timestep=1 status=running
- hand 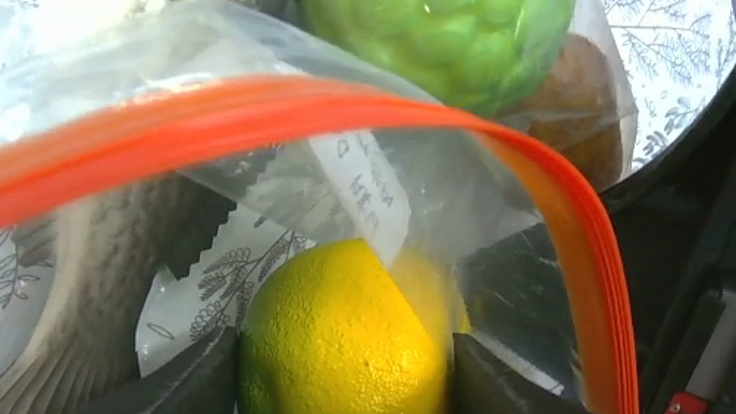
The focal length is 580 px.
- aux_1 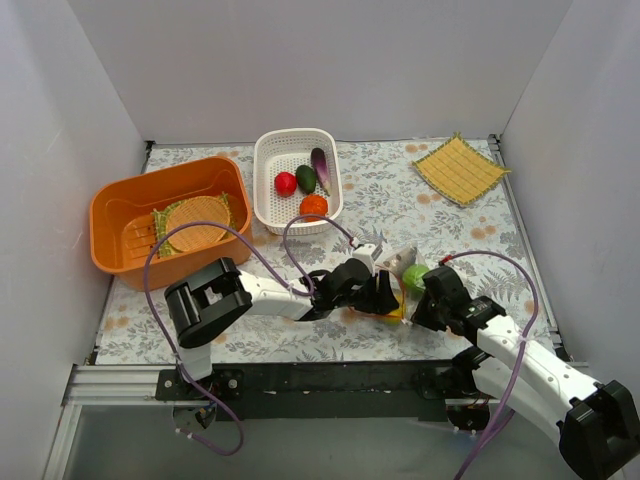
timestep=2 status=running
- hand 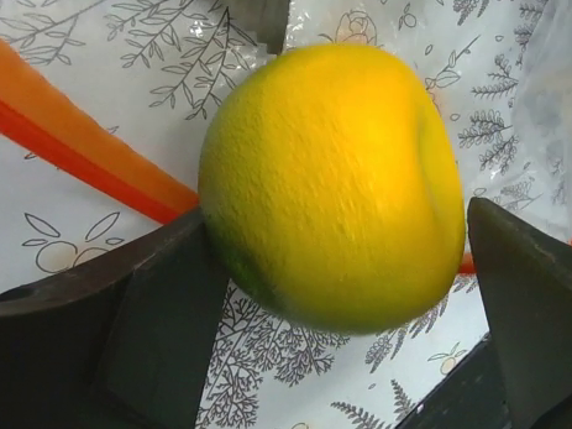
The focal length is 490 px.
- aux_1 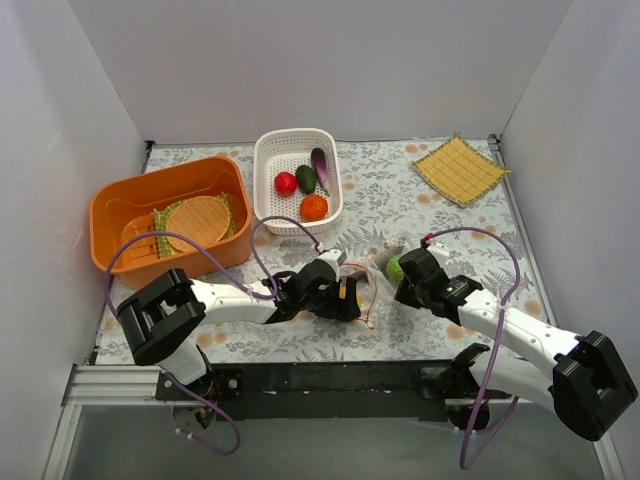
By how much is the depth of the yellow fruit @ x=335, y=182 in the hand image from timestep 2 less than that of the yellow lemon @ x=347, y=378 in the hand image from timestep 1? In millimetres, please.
21
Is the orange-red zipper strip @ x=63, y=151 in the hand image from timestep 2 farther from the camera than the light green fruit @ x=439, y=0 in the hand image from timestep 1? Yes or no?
no
